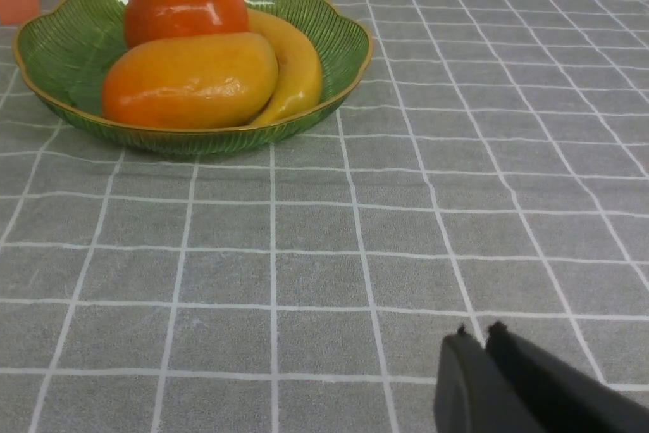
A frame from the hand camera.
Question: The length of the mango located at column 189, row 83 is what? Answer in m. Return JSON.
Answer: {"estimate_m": 0.108}

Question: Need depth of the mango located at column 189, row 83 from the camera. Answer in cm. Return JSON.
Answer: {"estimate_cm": 33.0}

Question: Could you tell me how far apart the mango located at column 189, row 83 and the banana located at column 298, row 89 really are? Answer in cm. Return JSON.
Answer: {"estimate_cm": 7.7}

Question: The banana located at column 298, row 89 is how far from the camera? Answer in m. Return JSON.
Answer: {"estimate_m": 0.370}

